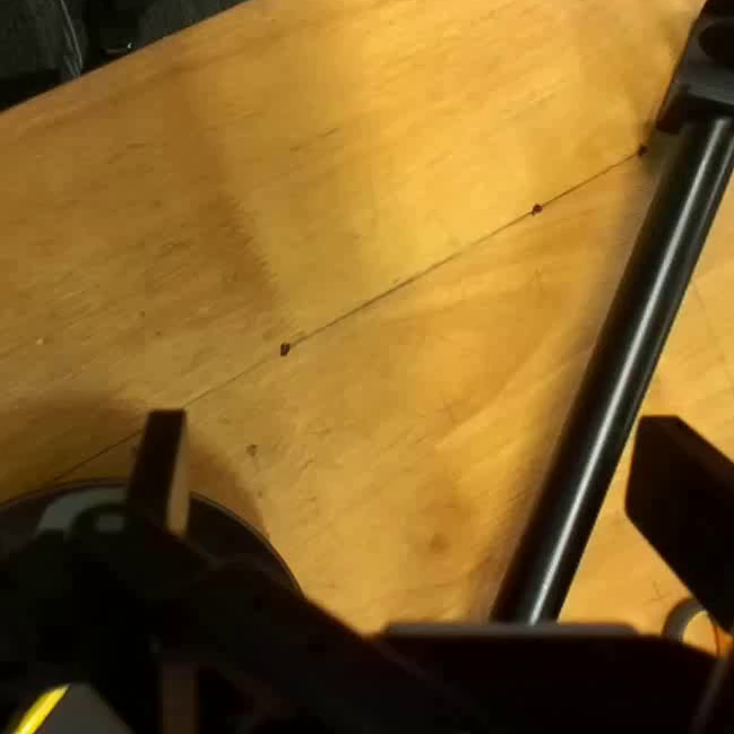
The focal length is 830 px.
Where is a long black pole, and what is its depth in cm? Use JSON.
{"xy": [698, 172], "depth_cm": 37.7}
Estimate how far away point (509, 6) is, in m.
0.398
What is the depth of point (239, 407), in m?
0.371
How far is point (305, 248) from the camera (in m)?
0.375
